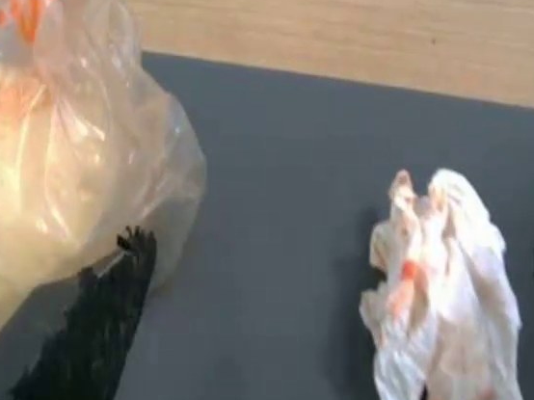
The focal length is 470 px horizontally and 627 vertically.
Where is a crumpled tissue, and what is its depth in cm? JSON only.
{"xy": [447, 311], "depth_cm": 12.0}
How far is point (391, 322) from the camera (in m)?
0.122
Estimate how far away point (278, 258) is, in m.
0.166
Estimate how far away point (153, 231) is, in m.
0.134
